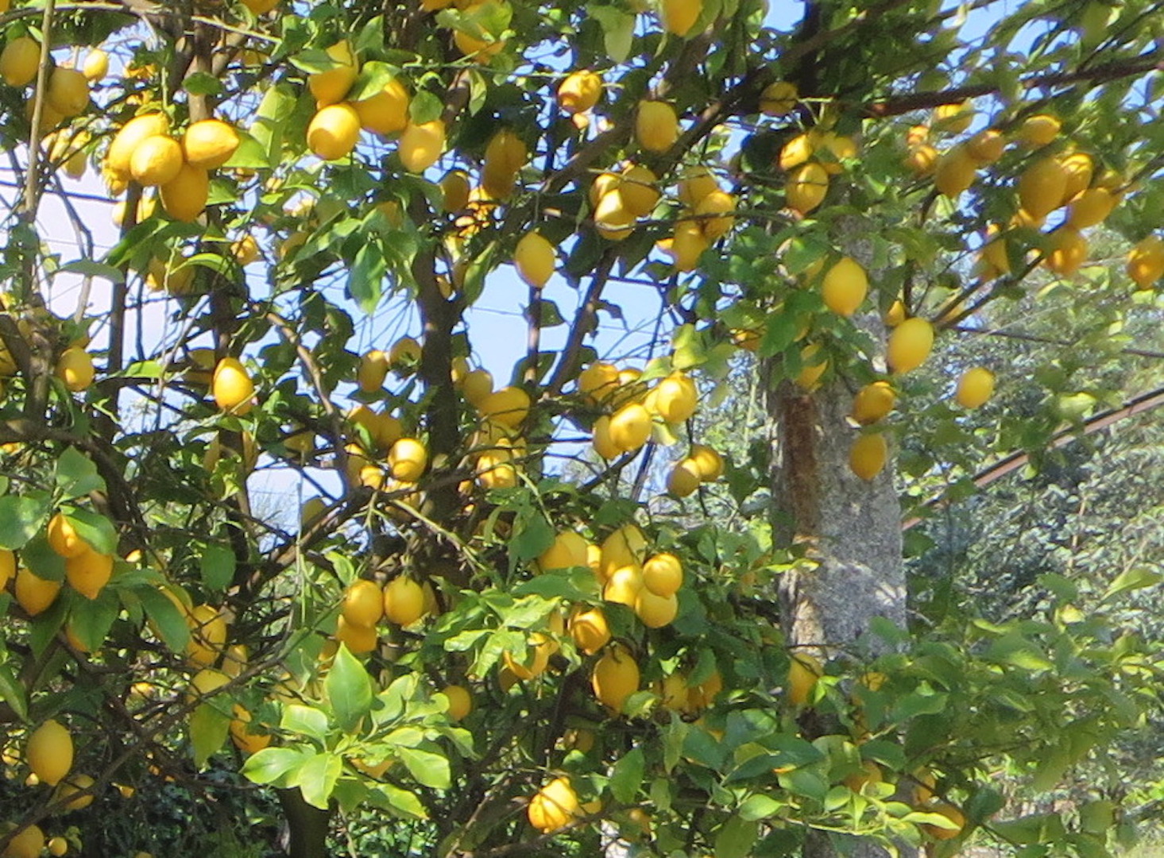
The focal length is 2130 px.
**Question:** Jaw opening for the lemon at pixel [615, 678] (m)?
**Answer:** 0.06 metres

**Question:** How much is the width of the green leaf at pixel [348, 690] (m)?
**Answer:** 0.05 metres

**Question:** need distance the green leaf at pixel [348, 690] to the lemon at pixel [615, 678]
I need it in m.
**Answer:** 0.78 metres

